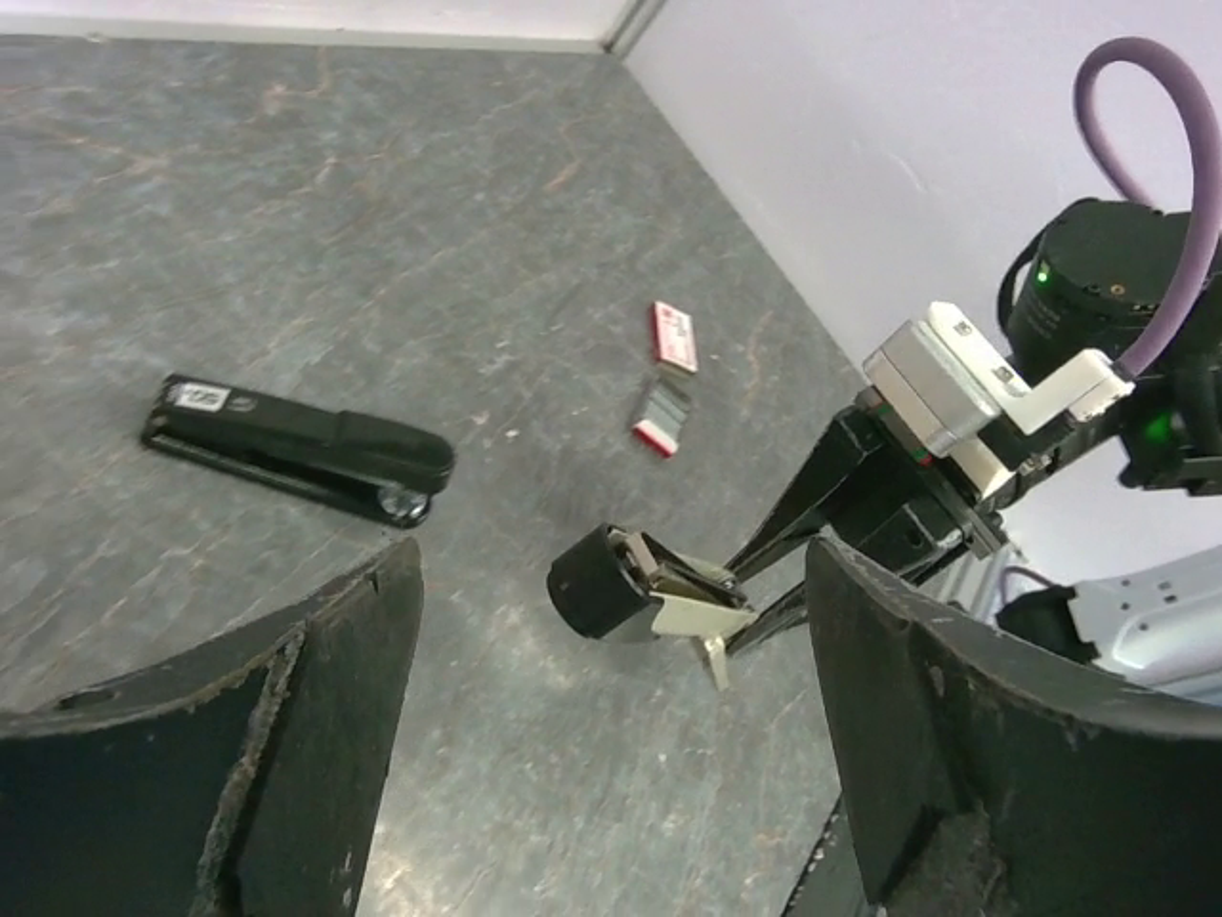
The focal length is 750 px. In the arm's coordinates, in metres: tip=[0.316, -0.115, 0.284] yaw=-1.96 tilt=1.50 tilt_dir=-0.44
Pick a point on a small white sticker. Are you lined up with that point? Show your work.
Small white sticker: at (197, 396)
Where the gripper would land if lowered vertically: (287, 798)
Offset right in the image ≈ -0.094 m
Offset up in the image ≈ 0.165 m
Image right, in the arm's axes = (cos(yaw), sin(yaw)) = (cos(-1.96), sin(-1.96)) = (-0.379, -0.925)
Image up, in the arm's axes = (-sin(yaw), cos(yaw)) = (0.925, -0.379)
Move = offset right × image right + offset up × image up = -0.094 × (-0.379, -0.925) + 0.165 × (0.925, -0.379) = (0.188, 0.024) m
New position = tip + move = (0.316, -0.115) + (0.188, 0.024) = (0.504, -0.091) m
Distance to move = √(0.188² + 0.024²) = 0.190 m
Lined up (within 0.02 m)? 0.190 ≥ 0.02, so no
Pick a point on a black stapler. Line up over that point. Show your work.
Black stapler: at (379, 469)
Where the gripper would land if lowered vertically: (287, 798)
Offset right in the image ≈ -0.002 m
Offset up in the image ≈ 0.153 m
Image right, in the arm's axes = (cos(yaw), sin(yaw)) = (cos(-1.96), sin(-1.96)) = (-0.379, -0.925)
Image up, in the arm's axes = (-sin(yaw), cos(yaw)) = (0.925, -0.379)
Move = offset right × image right + offset up × image up = -0.002 × (-0.379, -0.925) + 0.153 × (0.925, -0.379) = (0.142, -0.056) m
New position = tip + move = (0.316, -0.115) + (0.142, -0.056) = (0.458, -0.171) m
Distance to move = √(0.142² + (-0.056)²) = 0.153 m
Lined up before moving (within 0.02 m)? 0.153 ≥ 0.02, so no
